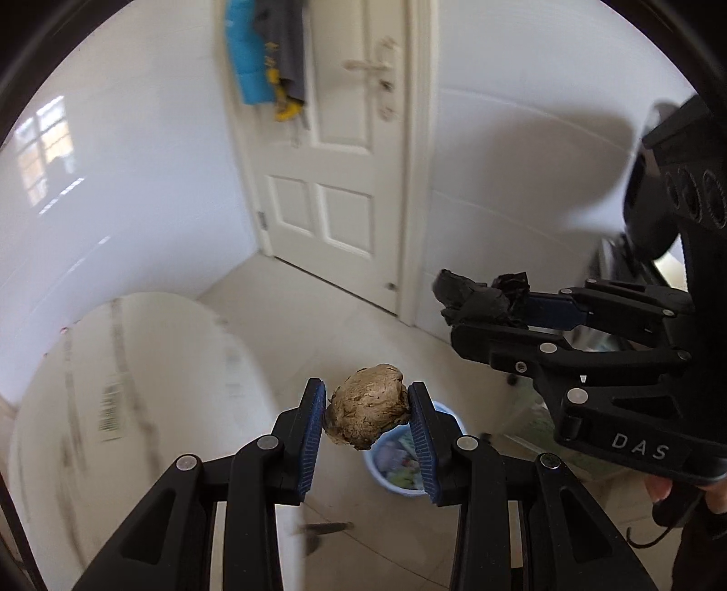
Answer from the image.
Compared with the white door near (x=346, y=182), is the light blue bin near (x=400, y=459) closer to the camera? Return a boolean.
True
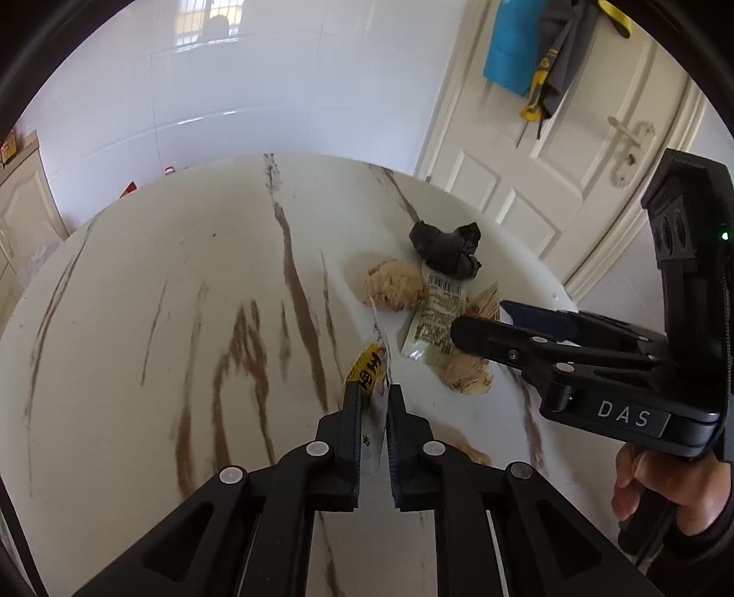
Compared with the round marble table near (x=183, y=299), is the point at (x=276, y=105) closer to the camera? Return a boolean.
False
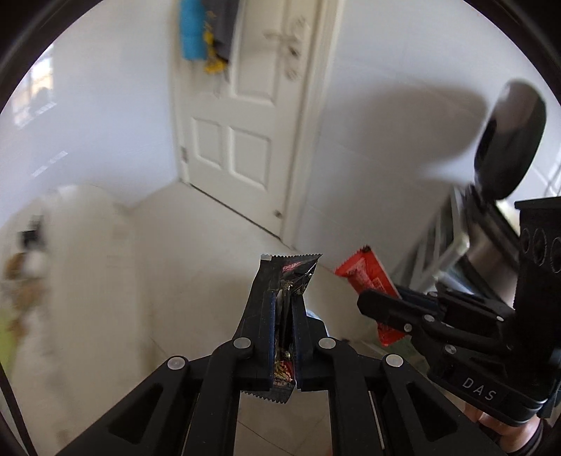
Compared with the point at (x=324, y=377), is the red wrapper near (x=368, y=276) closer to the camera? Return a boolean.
False
